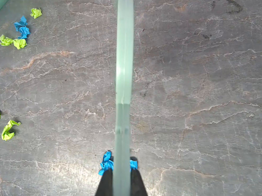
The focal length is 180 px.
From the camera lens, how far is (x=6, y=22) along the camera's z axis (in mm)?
374

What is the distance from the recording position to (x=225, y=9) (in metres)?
0.306

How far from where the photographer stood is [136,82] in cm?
32.1

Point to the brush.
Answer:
(125, 50)

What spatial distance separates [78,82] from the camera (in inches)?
13.33

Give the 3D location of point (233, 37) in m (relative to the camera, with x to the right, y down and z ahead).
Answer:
(0.170, -0.096, 0.302)

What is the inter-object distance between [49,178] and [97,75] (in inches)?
7.87

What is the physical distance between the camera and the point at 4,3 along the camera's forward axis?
0.372 meters

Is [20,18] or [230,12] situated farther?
[20,18]

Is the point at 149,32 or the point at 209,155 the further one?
the point at 149,32

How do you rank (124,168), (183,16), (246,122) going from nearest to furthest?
(124,168) < (246,122) < (183,16)

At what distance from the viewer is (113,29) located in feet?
1.095

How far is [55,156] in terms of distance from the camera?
337mm

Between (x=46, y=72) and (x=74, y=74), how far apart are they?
0.209ft

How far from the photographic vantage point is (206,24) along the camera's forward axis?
12.16 inches

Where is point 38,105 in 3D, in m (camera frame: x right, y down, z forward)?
(-0.187, 0.013, 0.348)

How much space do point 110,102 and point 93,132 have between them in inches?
2.38

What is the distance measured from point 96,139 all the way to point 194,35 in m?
0.246
